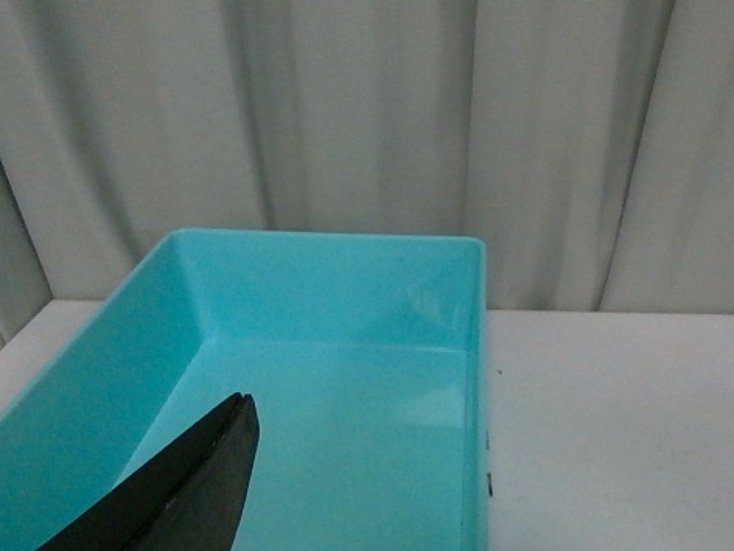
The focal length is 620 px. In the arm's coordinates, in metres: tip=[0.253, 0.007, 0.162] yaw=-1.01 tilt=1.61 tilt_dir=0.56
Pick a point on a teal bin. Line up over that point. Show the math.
Teal bin: at (178, 338)
Going straight down, the gripper lands: below the image
Error right in the image ≈ -0.203 m
Error up in the image ≈ 0.316 m
Image right, in the arm's axes = (cos(yaw), sin(yaw)) = (cos(-1.01), sin(-1.01)) = (0.532, -0.847)
Image up, in the arm's axes = (-sin(yaw), cos(yaw)) = (0.847, 0.532)
Move = error right * image right + error up * image up = -0.203 * (0.532, -0.847) + 0.316 * (0.847, 0.532) = (0.160, 0.340) m
Goal = tip + move = (0.253, 0.007) + (0.160, 0.340) = (0.413, 0.347) m
Length of the move = sqrt(0.160^2 + 0.340^2) = 0.376 m
Lined up before moving (within 0.02 m)? 0.376 >= 0.02, so no
